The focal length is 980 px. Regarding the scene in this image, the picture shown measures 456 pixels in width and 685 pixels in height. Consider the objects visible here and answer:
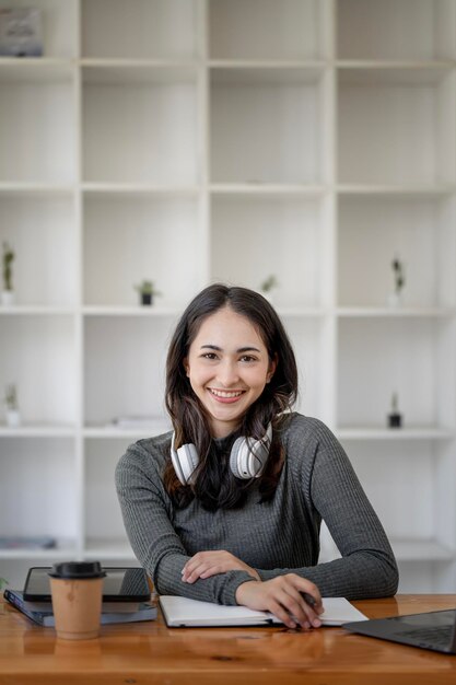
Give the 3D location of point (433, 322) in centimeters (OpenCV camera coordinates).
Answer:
(87, -9, 418)

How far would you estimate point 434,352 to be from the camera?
4188mm

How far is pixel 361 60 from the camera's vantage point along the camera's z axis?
13.1 feet

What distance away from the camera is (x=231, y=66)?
3809 mm

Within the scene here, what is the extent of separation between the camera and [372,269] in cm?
416

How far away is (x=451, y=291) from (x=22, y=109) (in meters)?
1.91

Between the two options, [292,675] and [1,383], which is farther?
[1,383]

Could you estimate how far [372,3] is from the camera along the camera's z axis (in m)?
4.14

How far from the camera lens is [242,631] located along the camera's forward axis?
1463 millimetres

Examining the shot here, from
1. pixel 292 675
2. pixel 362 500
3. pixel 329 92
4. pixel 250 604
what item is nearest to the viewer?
pixel 292 675

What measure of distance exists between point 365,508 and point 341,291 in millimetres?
2232

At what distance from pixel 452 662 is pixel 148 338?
2.91 metres

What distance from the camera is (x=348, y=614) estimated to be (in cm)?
157

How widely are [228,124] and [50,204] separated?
2.66 feet

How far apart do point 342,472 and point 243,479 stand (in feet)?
0.69

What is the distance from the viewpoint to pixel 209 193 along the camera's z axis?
381cm

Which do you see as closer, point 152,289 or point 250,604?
point 250,604

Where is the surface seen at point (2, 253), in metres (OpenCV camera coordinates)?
(-0.93, -0.37, 4.06)

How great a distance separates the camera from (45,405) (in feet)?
13.4

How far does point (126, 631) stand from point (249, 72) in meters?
2.89

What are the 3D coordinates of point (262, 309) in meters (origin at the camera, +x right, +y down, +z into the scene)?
(0.08, -0.07, 2.18)

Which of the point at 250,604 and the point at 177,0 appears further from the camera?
the point at 177,0

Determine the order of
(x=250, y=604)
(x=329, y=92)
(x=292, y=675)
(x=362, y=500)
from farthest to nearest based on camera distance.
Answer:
(x=329, y=92), (x=362, y=500), (x=250, y=604), (x=292, y=675)
